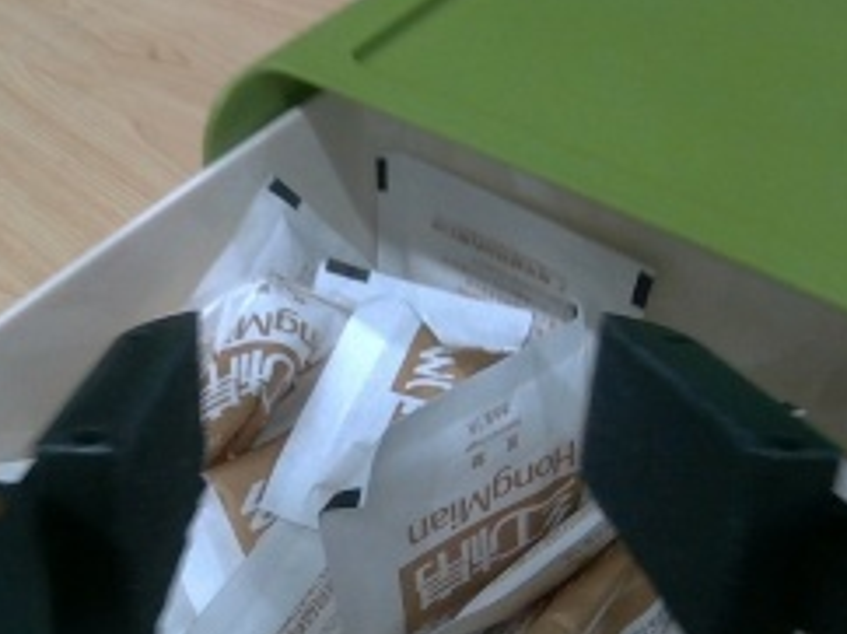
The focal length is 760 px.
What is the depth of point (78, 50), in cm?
39.3
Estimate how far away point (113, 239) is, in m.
0.135
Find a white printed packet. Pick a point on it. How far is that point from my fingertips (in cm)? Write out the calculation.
Where the fingertips would meet: at (381, 383), depth ≈ 11.2 cm
White printed packet: at (467, 488), depth ≈ 12.1 cm
Ahead = object depth - fingertip depth = 12.1 - 11.2 = 0.9 cm
Right of the fingertips ≈ 1.5 cm
Down from the fingertips ≈ 1.7 cm
Straight-line distance = √(ahead² + right² + down²) = √(0.9² + 1.5² + 1.7²) = 2.4 cm
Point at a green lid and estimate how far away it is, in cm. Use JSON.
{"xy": [782, 85], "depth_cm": 14.3}
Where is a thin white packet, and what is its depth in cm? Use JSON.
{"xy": [467, 243], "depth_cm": 17.7}
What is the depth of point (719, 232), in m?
0.112
